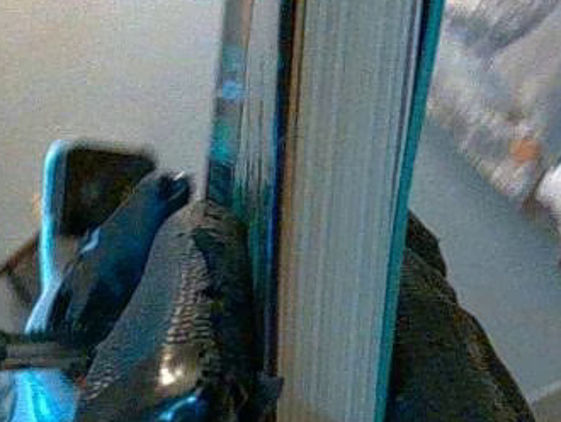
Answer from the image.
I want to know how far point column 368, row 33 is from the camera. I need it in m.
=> Roughly 0.061 m.
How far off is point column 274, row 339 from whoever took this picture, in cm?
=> Roughly 6.6 cm.
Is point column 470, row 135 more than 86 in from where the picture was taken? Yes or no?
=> No.
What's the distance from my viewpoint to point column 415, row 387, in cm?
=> Roughly 6.2 cm.
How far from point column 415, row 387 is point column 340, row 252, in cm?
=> Roughly 1.3 cm.
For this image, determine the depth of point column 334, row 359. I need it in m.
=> Roughly 0.064 m.
